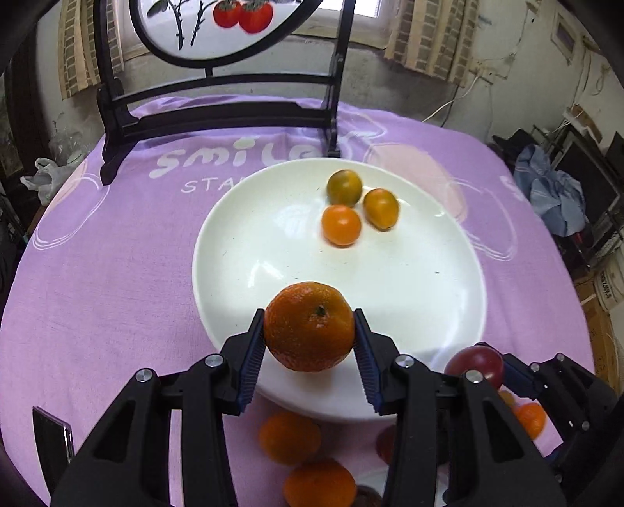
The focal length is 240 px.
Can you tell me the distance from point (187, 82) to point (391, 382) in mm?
373

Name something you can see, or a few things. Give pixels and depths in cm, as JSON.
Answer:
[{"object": "dimpled mandarin", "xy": [310, 326], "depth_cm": 10.0}]

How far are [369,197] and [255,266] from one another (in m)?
0.13

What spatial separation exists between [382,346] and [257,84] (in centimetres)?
98.9

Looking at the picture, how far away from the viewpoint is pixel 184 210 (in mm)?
230

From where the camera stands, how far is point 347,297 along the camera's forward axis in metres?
0.20

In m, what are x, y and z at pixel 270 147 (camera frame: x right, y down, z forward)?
(-0.053, -0.153, 0.306)

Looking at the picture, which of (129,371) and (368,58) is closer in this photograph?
(129,371)

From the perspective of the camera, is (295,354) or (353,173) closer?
(295,354)

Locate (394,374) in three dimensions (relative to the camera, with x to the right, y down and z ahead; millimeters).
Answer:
(30, 41, 73)

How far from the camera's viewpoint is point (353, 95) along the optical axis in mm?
805

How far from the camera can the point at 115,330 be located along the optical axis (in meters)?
0.15

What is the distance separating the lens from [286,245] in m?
0.22

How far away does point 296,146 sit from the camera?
314 mm

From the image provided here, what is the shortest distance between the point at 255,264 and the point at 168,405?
14.7cm

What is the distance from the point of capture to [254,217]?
0.22 metres

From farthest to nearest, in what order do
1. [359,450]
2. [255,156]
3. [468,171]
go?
1. [468,171]
2. [255,156]
3. [359,450]

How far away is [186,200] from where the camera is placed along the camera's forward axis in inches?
9.34
